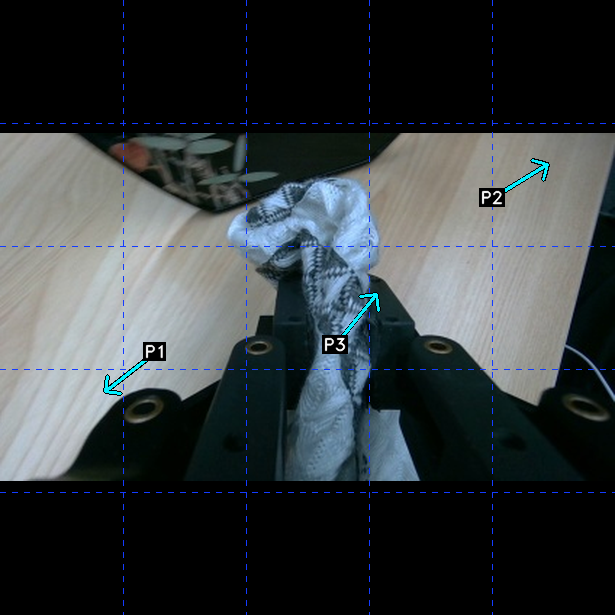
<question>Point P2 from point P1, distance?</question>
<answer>Approx. 0.288 m.</answer>
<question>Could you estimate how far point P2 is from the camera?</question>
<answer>Approx. 0.200 m.</answer>
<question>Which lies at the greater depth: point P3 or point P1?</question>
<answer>Point P1.</answer>
